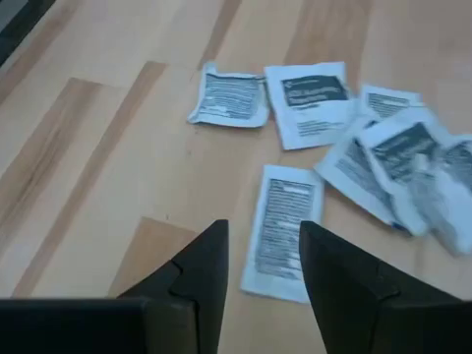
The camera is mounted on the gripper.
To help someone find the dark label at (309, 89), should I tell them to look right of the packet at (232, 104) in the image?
yes
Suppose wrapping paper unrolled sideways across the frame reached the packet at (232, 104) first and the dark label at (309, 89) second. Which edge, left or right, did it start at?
left
